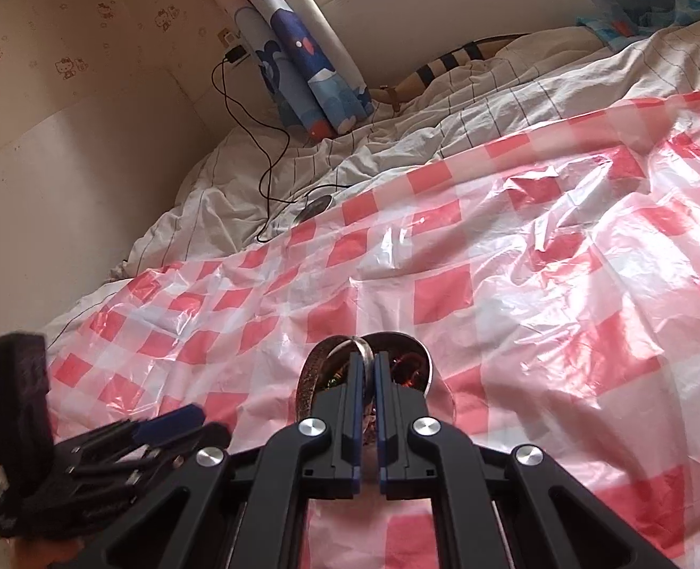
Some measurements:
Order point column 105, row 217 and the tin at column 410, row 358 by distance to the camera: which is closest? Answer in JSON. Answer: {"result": "tin at column 410, row 358"}
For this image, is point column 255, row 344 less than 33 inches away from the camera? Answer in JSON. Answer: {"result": true}
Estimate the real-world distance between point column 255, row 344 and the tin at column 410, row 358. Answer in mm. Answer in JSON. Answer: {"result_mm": 201}
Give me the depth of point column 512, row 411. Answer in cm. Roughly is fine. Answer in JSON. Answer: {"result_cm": 17}
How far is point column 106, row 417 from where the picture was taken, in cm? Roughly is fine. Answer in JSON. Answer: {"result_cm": 31}
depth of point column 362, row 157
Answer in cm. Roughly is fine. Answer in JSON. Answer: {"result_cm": 64}
